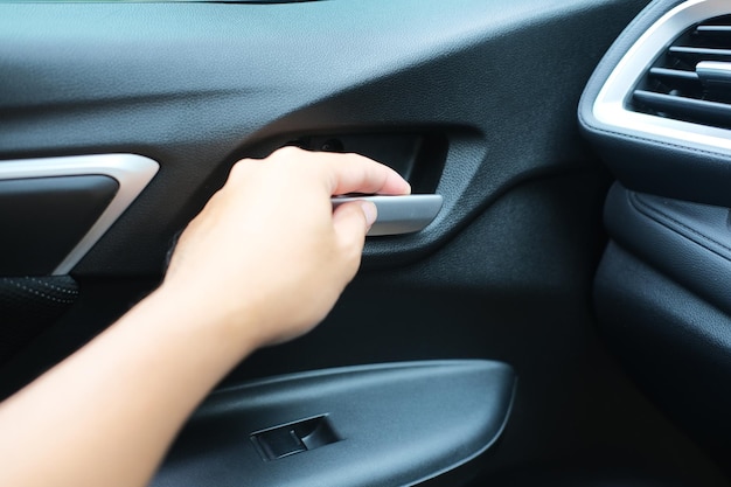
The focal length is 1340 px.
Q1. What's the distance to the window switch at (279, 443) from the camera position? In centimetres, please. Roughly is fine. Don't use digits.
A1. ninety-six centimetres

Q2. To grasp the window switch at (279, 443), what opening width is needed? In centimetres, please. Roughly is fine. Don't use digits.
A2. two centimetres

